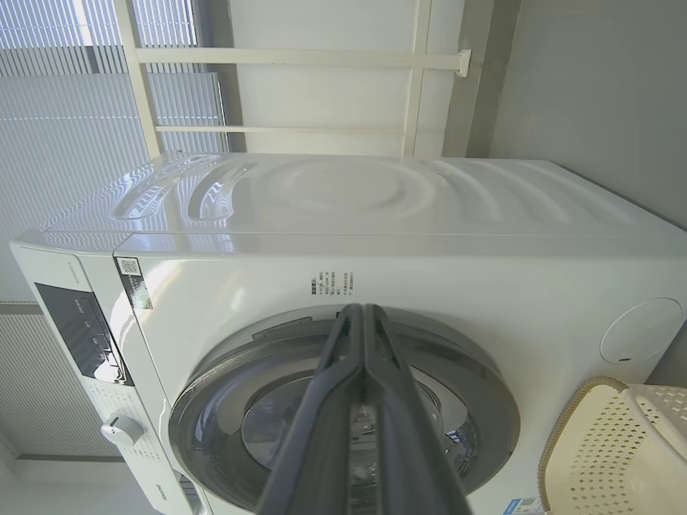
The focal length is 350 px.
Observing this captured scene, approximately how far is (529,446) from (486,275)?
33.3 centimetres

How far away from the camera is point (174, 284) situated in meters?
0.356

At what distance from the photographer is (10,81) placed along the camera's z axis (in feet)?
3.041

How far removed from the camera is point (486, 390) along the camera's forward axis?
14.59 inches

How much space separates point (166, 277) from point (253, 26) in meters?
0.830

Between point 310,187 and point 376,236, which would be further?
point 310,187

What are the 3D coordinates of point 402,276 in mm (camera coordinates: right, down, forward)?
(61, 19, 353)

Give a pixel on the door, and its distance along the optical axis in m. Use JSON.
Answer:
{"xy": [489, 400], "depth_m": 0.380}

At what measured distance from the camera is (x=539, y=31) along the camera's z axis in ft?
2.308

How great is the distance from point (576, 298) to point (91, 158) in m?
1.253

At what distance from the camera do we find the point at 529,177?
557 mm

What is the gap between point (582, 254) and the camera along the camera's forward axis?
0.348m

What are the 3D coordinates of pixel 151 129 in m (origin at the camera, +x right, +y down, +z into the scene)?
(-0.478, -0.319, 0.865)

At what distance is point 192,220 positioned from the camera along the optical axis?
40.9 cm

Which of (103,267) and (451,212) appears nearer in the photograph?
(103,267)

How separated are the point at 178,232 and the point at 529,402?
0.488 meters

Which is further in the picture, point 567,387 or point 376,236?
point 567,387

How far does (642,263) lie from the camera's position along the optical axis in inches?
13.59
